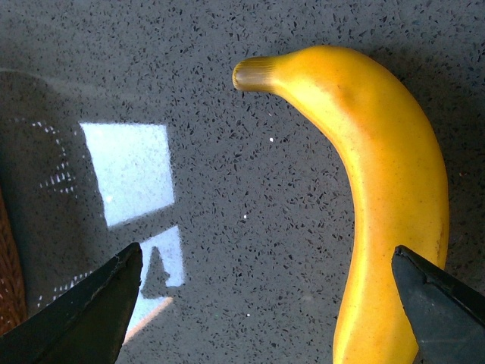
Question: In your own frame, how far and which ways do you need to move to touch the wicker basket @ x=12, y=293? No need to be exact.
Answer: 215 mm to the left / 149 mm down / 107 mm forward

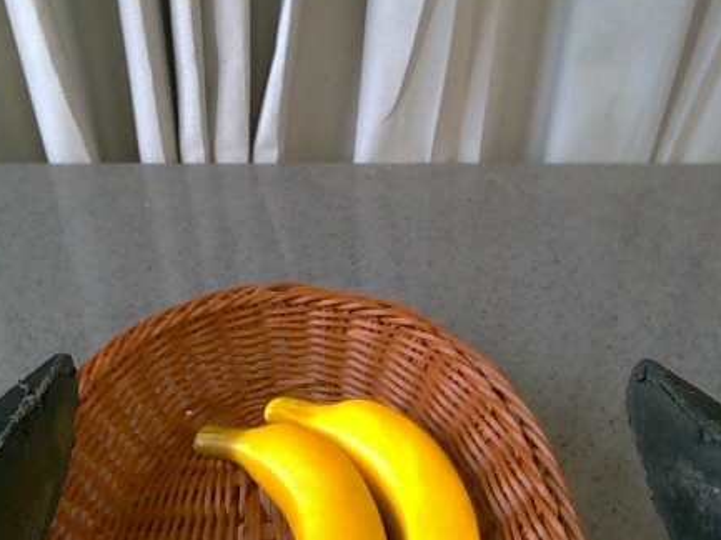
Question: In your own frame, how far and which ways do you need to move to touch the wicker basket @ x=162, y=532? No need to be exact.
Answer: 75 mm to the left / 220 mm down / 128 mm forward

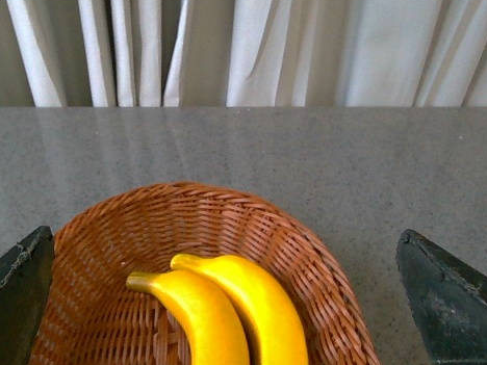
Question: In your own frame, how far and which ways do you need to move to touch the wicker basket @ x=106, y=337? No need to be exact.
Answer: 75 mm to the left / 220 mm down / 128 mm forward

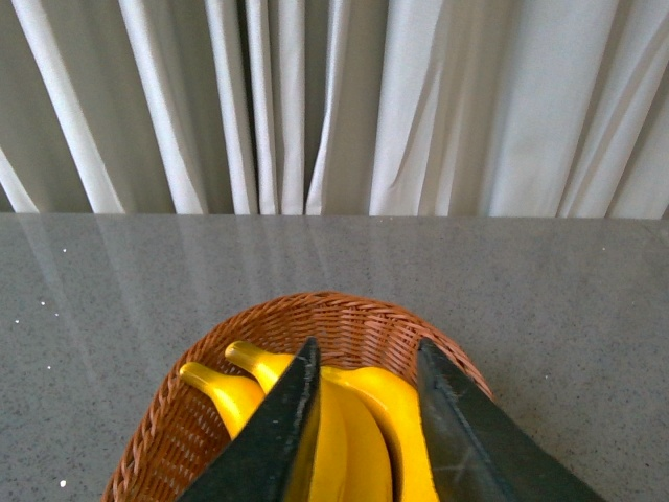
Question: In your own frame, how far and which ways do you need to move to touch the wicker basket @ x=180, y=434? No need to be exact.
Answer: 119 mm to the left / 190 mm down / 116 mm forward

